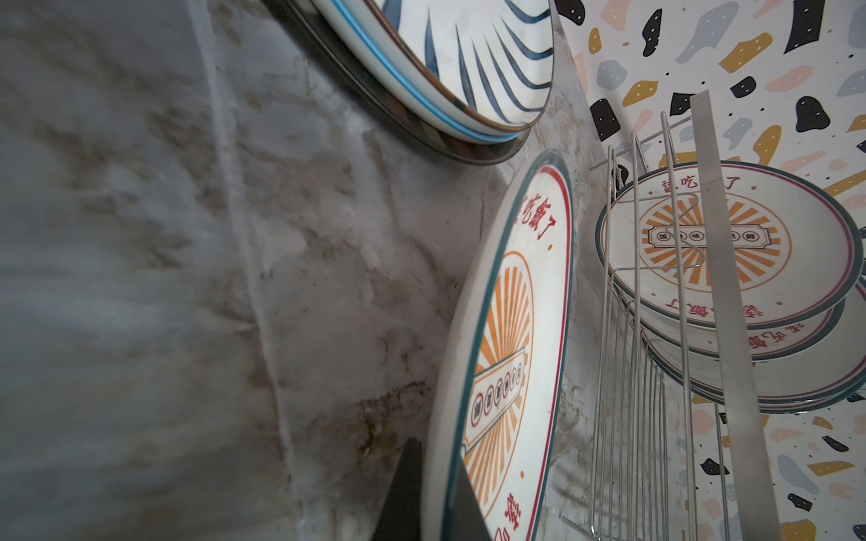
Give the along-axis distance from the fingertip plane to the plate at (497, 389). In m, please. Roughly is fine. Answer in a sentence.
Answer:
To be level with the plate at (497, 389), the gripper must still advance 0.05 metres.
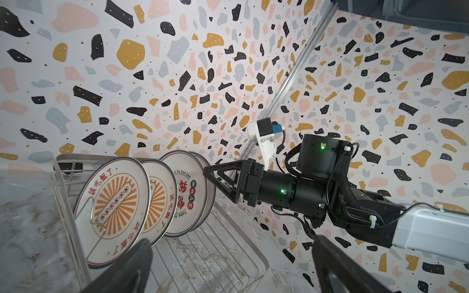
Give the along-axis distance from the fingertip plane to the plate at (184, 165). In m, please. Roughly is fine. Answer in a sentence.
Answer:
To be level with the plate at (184, 165), the gripper must still advance 0.31 metres.
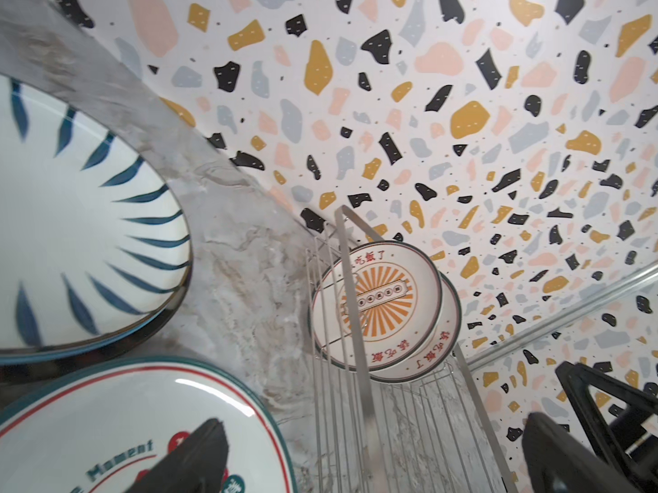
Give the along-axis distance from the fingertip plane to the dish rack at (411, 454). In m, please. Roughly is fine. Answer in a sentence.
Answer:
To be level with the dish rack at (411, 454), the gripper must still advance 0.23 metres.
